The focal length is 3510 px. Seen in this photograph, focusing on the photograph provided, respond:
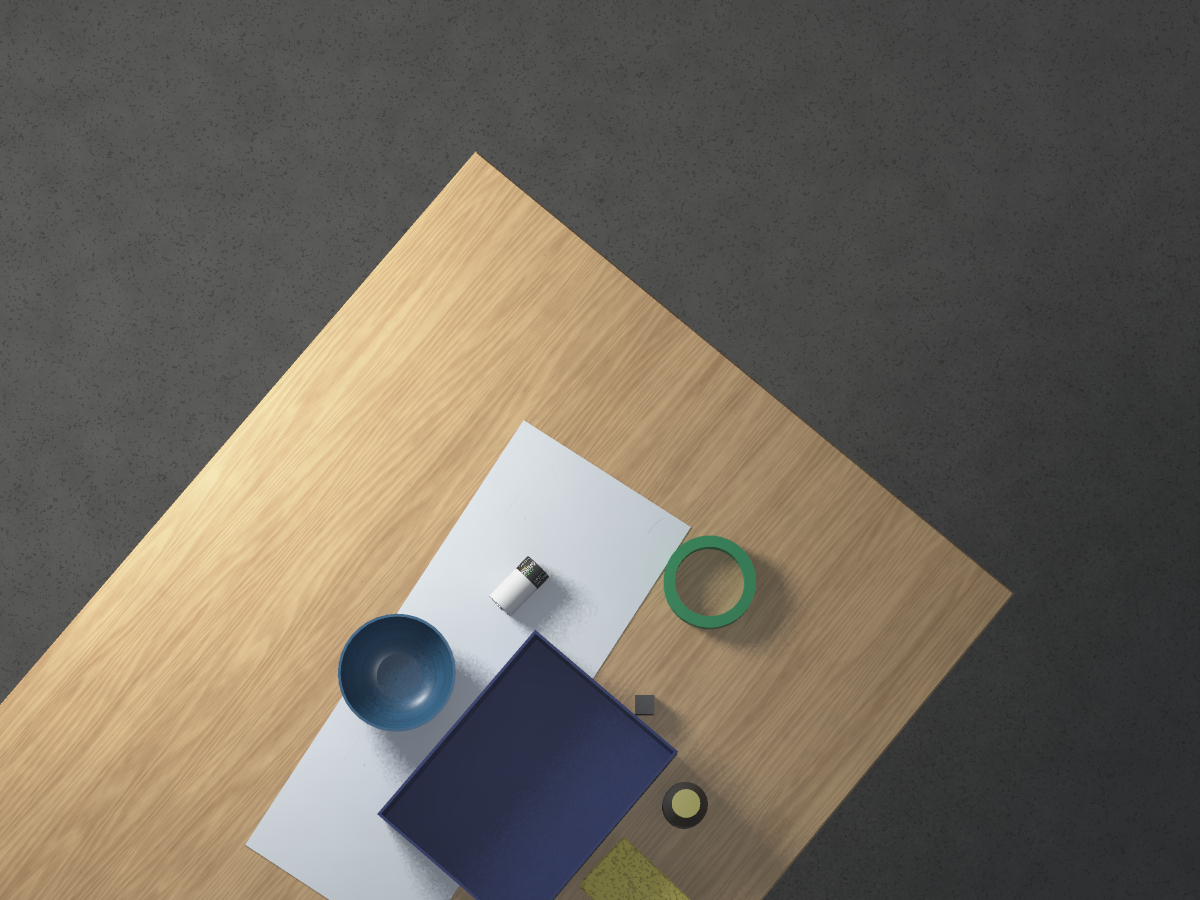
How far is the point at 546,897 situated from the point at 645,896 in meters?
0.110

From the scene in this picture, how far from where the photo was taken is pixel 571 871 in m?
3.798

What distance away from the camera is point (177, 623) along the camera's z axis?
12.598ft

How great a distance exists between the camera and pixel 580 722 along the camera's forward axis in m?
3.821

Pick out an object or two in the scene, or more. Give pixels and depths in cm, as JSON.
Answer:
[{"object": "battery", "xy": [519, 586], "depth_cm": 381.1}]

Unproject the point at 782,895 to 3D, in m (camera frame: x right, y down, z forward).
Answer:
(0.246, 0.602, 4.738)

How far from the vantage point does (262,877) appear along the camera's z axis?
149.68 inches

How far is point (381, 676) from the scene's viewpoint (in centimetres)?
382.7

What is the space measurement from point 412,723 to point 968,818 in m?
1.206

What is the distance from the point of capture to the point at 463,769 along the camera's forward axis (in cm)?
381.4

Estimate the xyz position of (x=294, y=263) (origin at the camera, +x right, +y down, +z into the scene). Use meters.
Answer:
(-0.423, -0.258, 4.858)

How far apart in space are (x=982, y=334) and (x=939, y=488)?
0.732 feet

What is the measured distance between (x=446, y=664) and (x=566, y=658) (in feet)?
0.458

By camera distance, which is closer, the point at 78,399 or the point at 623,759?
the point at 623,759

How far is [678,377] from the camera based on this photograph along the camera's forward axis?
3.877 meters

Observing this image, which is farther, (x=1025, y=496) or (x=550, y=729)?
(x=1025, y=496)

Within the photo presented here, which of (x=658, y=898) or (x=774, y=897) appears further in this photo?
(x=774, y=897)

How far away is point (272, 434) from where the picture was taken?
386.9cm
